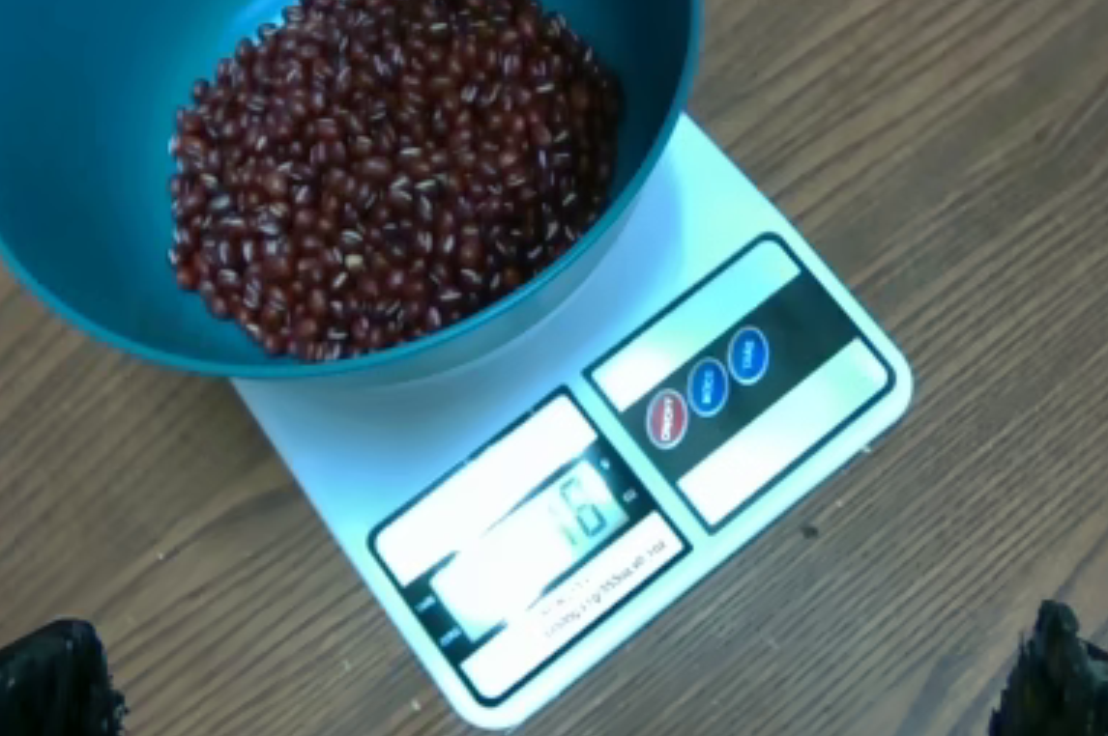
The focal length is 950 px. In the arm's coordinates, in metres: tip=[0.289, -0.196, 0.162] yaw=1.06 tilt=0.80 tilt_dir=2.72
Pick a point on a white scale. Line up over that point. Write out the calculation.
White scale: pixel (535, 485)
Spot straight below the gripper: (623, 679)
Error right in the picture ≈ -0.023 m
Error up in the picture ≈ 0.049 m
Picture right, in the arm's axes = (cos(yaw), sin(yaw)) = (cos(1.06), sin(1.06)) = (0.489, 0.872)
Picture up, in the arm's axes = (-sin(yaw), cos(yaw)) = (-0.872, 0.489)
Move = error right × picture right + error up × picture up = -0.023 × (0.489, 0.872) + 0.049 × (-0.872, 0.489) = (-0.054, 0.004) m
Goal = tip + move = (0.289, -0.196) + (-0.054, 0.004) = (0.235, -0.192) m
Length of the move = √((-0.054)² + 0.004²) = 0.054 m
Lined up before the move (within 0.02 m)? 0.054 ≥ 0.02, so no
